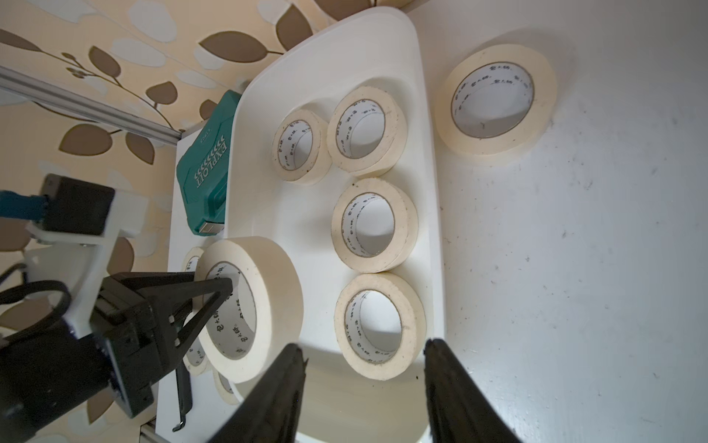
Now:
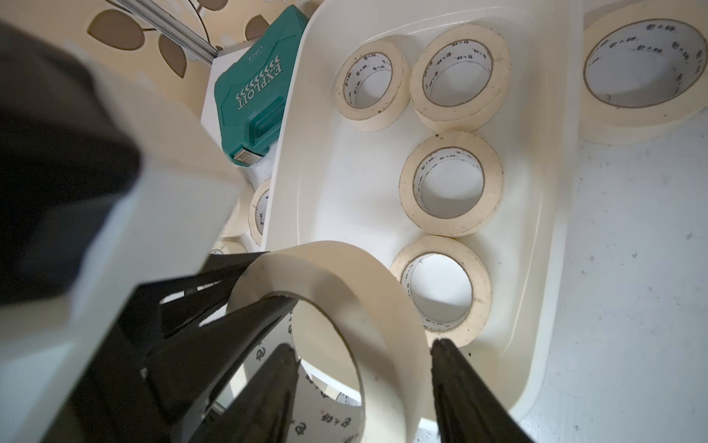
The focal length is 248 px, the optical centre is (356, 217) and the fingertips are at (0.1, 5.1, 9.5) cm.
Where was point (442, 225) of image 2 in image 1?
[369, 263]
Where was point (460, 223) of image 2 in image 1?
[381, 259]
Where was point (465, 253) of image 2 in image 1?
[390, 286]
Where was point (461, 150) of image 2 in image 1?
[374, 194]
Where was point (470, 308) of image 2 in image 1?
[401, 336]
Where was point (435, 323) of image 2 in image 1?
[382, 353]
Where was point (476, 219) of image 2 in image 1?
[393, 253]
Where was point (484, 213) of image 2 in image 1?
[398, 247]
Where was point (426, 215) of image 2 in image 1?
[355, 256]
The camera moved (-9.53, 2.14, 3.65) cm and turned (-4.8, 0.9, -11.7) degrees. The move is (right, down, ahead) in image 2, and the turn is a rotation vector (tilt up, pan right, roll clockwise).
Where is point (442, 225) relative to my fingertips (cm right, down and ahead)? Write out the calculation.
Match in image 1: (369, 263)
Lens distortion: small
Corrected for the turn = (369, 263) rotated by (4.8, -0.9, 11.7) degrees = (358, 243)
Shift in x = 358 - 442 = -84 px
Pixels from centre = 358 - 356 = 2 px
Depth = (focal length × move right - pixels from centre × move ahead) / shift = (248 × (-9.53) - 2 × 3.65) / (-84) = (-2363.44 - 7.3) / (-84) = -2370.74 / (-84) = 28.2 cm
Right of the camera = (x - centre x) × depth / focal length = (442 - 356) × 28.2 / 248 = 9.8 cm
Down from the camera = (y - centre y) × depth / focal length = (225 - 217) × 28.2 / 248 = 0.9 cm
Offset = (right, down, depth) - fingertips = (9.8, 0.9, 28.2) - (0.1, 5.1, 9.5) = (9.7, -4.2, 18.7) cm
Between the fingers? no
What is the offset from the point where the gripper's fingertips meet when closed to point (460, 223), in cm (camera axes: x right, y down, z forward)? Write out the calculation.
Match in image 1: (381, 259)
Lens distortion: small
Corrected for the turn = (381, 259) rotated by (4.8, -0.9, 11.7) degrees = (370, 242)
Shift in x = 370 - 460 = -90 px
Pixels from centre = 370 - 356 = 14 px
Depth = (focal length × move right - pixels from centre × move ahead) / shift = (248 × (-9.53) - 14 × 3.65) / (-90) = (-2363.44 - 51.1) / (-90) = -2414.54 / (-90) = 26.8 cm
Right of the camera = (x - centre x) × depth / focal length = (460 - 356) × 26.8 / 248 = 11.2 cm
Down from the camera = (y - centre y) × depth / focal length = (223 - 217) × 26.8 / 248 = 0.6 cm
Offset = (right, down, depth) - fingertips = (11.2, 0.6, 26.8) - (0.1, 5.1, 9.5) = (11.1, -4.5, 17.3) cm
Between the fingers? no
